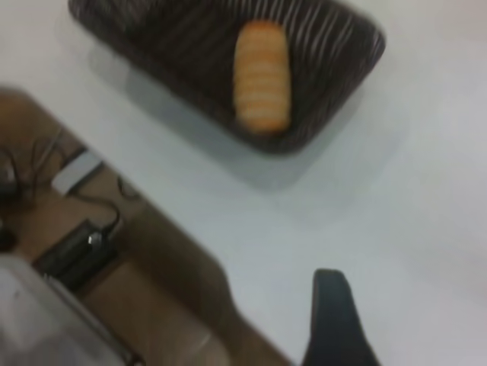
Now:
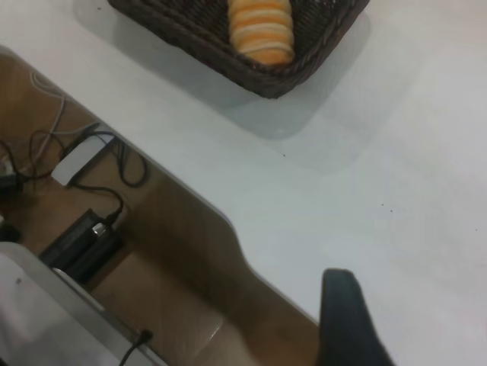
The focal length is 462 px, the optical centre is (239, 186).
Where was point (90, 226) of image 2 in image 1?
[86, 236]
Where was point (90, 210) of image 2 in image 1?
[87, 219]
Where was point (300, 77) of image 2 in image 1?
[293, 149]
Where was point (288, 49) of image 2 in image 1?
[285, 115]
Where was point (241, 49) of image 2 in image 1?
[242, 113]
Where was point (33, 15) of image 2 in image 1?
[51, 60]
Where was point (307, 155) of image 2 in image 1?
[296, 210]
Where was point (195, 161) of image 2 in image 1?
[195, 209]
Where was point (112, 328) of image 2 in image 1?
[105, 346]
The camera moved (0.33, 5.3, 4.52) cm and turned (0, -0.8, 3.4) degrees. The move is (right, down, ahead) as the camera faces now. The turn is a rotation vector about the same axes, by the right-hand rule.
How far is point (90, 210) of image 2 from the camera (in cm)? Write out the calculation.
Match in image 1: (87, 219)
Lens distortion: small
Corrected for the turn = (87, 219) rotated by (0, 0.8, -3.4) degrees = (96, 228)
Parallax in y = 228 − 210 = 18 px
Pixels from centre = 228 − 186 = 42 px
Depth = (focal length × move down − pixels from centre × move ahead) / parallax = (462 × 5.3 − 42 × 4.52) / 18 = (2448.6 − 189.84) / 18 = 2258.76 / 18 = 125.5 cm
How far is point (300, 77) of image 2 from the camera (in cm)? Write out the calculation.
Match in image 1: (293, 149)
Lens distortion: small
Corrected for the turn = (293, 149) rotated by (0, 0.8, -3.4) degrees = (297, 146)
Parallax in y = 146 − 77 = 69 px
Pixels from centre = 146 − 186 = -40 px
Depth = (focal length × move down − pixels from centre × move ahead) / parallax = (462 × 5.3 − (-40) × 4.52) / 69 = (2448.6 − (-180.8)) / 69 = 2629.4 / 69 = 38.1 cm
